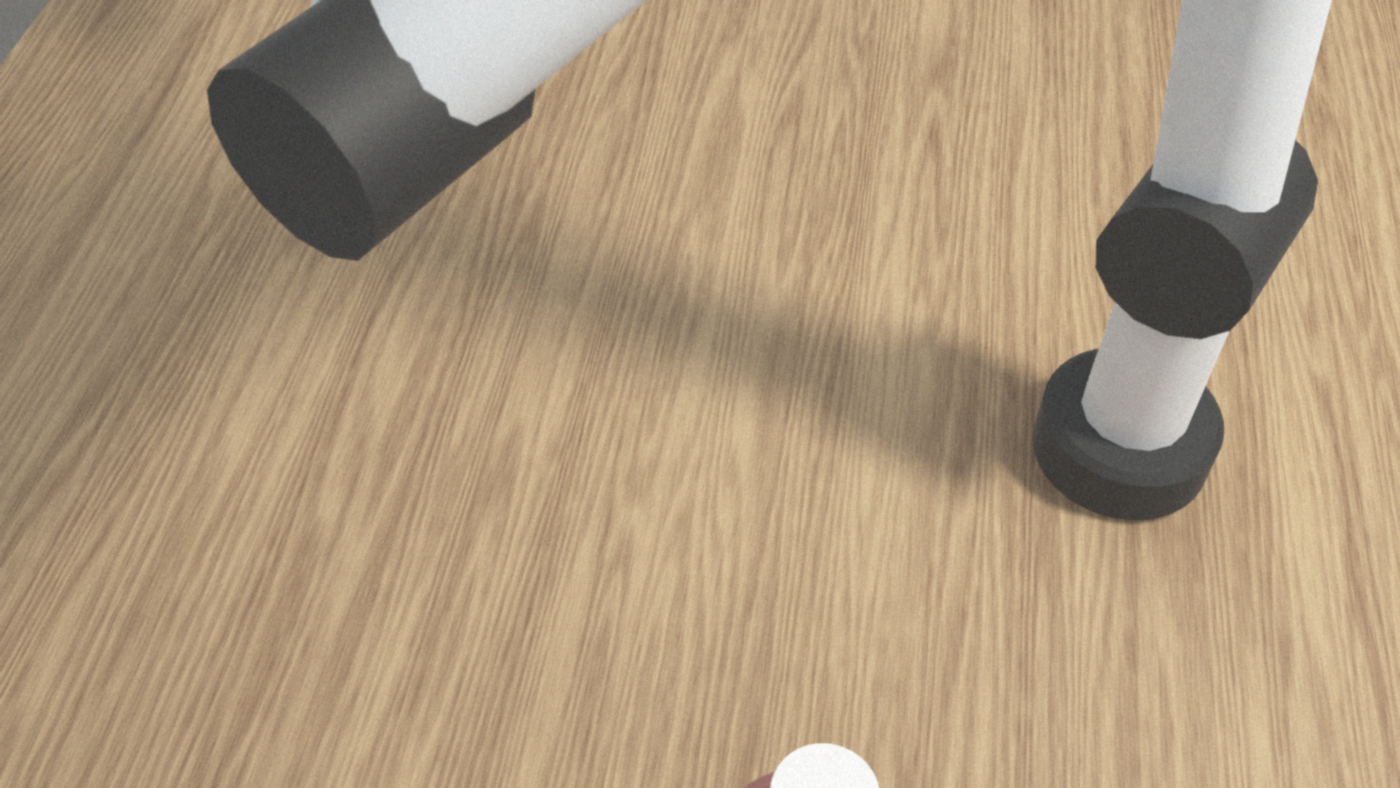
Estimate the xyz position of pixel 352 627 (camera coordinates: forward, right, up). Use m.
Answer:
(0.631, -0.154, -0.104)

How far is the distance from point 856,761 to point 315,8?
10.28 inches

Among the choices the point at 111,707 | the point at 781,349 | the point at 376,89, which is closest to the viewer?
the point at 376,89

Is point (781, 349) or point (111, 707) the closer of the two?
point (111, 707)

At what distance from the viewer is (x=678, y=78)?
0.875 metres

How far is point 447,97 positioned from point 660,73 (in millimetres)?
497

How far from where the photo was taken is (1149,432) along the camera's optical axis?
641mm

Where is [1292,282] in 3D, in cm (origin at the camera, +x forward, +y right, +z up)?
(76.7, 32.0, 6.0)

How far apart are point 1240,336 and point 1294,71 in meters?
0.271

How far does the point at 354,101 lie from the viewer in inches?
14.95

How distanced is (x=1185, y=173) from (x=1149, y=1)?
0.442 metres

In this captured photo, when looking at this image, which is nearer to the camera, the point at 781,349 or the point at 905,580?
the point at 905,580

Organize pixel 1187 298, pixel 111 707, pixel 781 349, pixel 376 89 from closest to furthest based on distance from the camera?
pixel 376 89
pixel 1187 298
pixel 111 707
pixel 781 349

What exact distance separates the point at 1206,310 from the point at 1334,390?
0.205 metres

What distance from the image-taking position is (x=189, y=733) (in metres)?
0.599

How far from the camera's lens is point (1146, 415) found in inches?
24.90

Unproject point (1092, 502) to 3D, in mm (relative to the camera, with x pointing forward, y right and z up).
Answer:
(663, 183, -51)

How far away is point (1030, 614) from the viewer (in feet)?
2.088

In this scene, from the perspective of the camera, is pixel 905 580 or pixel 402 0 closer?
pixel 402 0

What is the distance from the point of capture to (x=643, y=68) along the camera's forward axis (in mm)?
881

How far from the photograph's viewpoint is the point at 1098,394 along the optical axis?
2.118ft

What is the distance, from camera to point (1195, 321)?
0.564m

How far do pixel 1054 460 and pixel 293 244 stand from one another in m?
0.422
